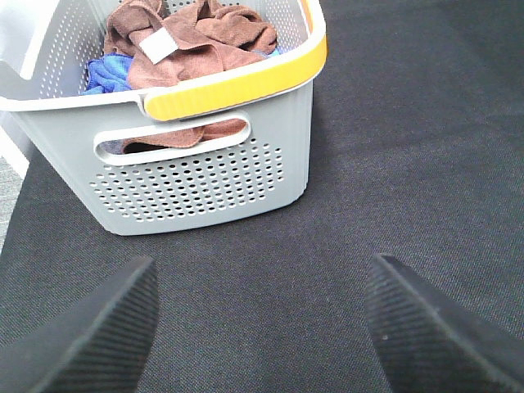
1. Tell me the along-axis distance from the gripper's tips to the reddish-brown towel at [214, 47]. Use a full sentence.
The along-axis distance from the fingertips to the reddish-brown towel at [214, 47] works out to 37.2 centimetres.
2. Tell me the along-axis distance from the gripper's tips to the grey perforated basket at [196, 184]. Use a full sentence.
The along-axis distance from the fingertips to the grey perforated basket at [196, 184] works out to 24.4 centimetres.
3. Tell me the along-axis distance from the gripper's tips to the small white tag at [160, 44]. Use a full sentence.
The along-axis distance from the fingertips to the small white tag at [160, 44] works out to 37.0 centimetres.
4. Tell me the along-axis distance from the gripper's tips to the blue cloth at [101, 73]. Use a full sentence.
The along-axis distance from the fingertips to the blue cloth at [101, 73] works out to 40.3 centimetres.
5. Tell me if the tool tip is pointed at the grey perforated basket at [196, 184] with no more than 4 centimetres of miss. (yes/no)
no
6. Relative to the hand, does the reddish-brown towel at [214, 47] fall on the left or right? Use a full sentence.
Relative to my fingers, the reddish-brown towel at [214, 47] is on my left.
